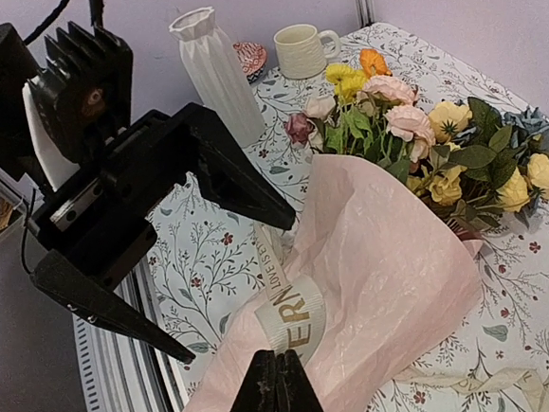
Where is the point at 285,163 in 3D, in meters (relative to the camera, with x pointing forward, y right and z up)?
(0.511, 0.018, 0.068)

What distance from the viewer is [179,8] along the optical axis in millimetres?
559

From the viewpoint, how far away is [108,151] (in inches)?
6.05

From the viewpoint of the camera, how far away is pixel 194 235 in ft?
1.580

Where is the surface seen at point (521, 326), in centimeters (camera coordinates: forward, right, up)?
(27.8, 28.3, -14.0)

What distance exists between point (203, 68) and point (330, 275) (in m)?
0.327

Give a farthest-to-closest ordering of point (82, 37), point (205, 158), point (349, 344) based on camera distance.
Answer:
point (349, 344)
point (205, 158)
point (82, 37)

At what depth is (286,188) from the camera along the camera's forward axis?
1.581ft

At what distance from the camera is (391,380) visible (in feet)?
0.979

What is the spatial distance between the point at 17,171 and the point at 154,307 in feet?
0.944

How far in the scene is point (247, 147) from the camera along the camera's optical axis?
557 mm

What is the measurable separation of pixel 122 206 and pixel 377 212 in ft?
0.784

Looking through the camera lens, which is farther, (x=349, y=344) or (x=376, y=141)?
(x=376, y=141)

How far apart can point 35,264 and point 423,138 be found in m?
0.745

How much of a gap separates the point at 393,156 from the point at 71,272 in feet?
1.180

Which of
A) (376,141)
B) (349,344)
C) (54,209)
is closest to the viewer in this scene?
(54,209)

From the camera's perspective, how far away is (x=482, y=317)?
30.2 cm

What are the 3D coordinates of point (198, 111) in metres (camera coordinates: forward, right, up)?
(0.173, -0.043, 0.053)

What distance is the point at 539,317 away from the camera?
273 millimetres

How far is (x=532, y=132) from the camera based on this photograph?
0.988ft

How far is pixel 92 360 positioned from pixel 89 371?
1.9 cm

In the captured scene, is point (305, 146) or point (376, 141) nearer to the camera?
point (376, 141)

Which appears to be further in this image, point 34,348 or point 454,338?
point 34,348
